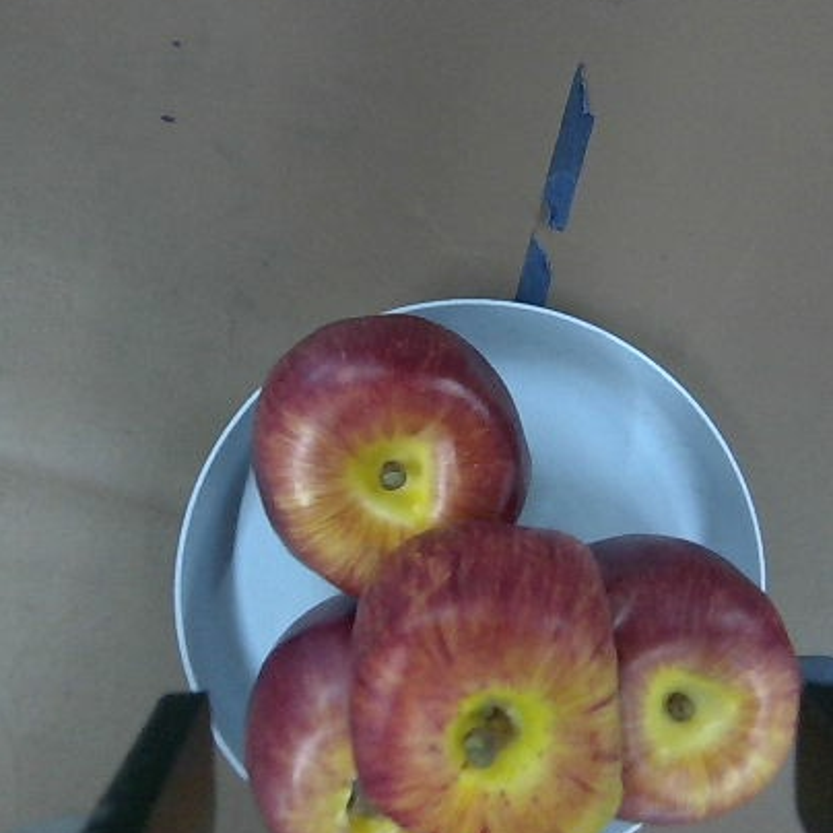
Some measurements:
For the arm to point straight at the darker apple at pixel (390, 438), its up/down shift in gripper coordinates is 3.2 cm up.
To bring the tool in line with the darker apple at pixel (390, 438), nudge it left.
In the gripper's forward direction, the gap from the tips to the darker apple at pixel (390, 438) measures 8.4 cm.
